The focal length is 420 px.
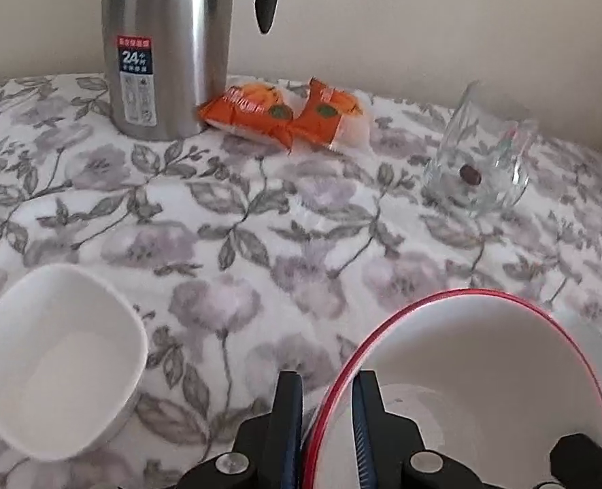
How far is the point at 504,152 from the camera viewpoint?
1.104 ft

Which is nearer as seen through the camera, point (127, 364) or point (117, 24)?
point (127, 364)

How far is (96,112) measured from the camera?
16.59 inches

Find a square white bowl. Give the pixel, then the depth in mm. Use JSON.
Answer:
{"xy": [55, 360], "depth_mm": 251}

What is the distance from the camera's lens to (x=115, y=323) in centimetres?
23.0

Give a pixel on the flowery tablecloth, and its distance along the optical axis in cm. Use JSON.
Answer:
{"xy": [257, 230], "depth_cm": 34.3}

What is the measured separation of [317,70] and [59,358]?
447 millimetres

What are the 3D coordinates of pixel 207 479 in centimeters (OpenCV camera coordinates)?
(-1.9, 4.6, 7.1)

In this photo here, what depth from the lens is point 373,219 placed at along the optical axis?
0.372 m

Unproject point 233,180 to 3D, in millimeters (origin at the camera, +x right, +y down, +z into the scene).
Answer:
(-61, -58, 371)

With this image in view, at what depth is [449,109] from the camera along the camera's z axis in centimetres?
52.9

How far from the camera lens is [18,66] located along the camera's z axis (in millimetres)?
459

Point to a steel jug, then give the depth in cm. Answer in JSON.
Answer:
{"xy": [167, 34], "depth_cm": 31.9}

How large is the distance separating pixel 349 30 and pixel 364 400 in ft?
1.609

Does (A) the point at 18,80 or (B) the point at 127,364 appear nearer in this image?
(B) the point at 127,364

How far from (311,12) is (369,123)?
0.176m

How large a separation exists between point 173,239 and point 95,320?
4.04 inches

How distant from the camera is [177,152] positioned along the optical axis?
0.394 metres

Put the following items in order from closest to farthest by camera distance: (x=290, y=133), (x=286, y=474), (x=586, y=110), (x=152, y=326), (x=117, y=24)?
(x=286, y=474) → (x=152, y=326) → (x=117, y=24) → (x=290, y=133) → (x=586, y=110)

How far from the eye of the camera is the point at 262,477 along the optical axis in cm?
7.5
